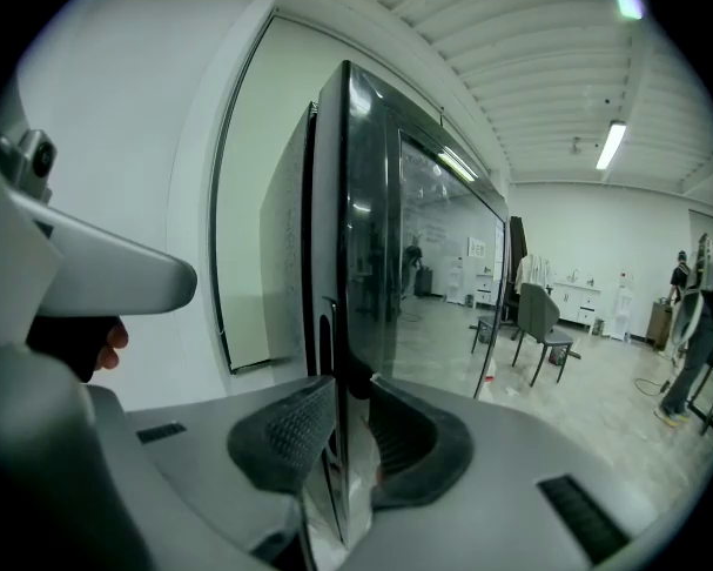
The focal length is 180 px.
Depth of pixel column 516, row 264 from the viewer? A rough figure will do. About 95 inches
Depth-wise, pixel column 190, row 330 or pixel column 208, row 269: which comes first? Pixel column 190, row 330
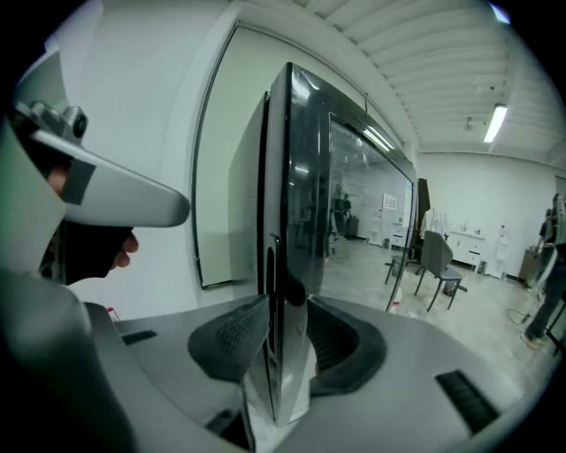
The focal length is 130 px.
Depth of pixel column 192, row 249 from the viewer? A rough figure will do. About 25 inches
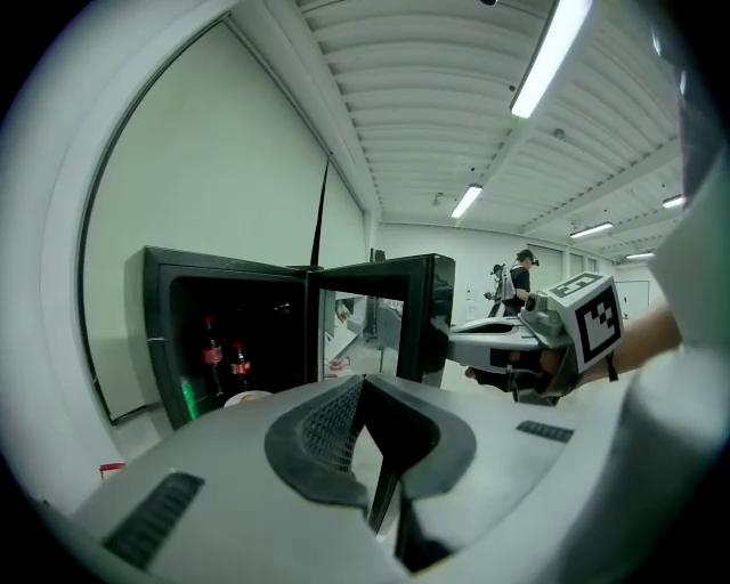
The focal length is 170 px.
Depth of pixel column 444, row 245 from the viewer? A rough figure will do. About 163 inches
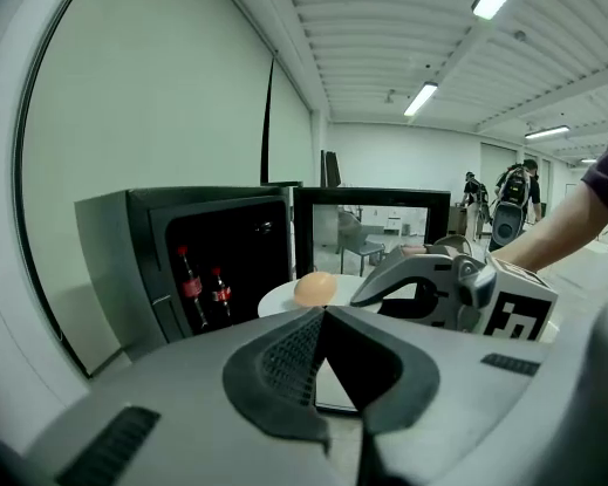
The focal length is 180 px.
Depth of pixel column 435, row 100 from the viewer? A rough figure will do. About 87 inches
